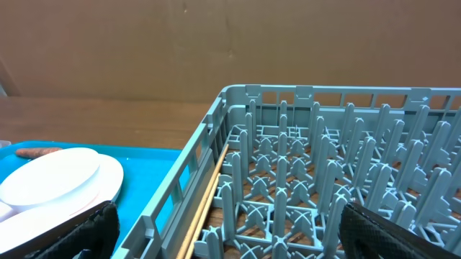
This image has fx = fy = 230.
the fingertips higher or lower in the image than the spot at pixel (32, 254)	higher
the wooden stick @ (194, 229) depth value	26.2 cm
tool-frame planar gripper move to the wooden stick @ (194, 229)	3.9 cm left; 14.2 cm down
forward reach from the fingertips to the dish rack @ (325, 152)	18.9 cm
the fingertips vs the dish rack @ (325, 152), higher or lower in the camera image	lower
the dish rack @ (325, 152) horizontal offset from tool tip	12.4 cm right
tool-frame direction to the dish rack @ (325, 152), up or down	down
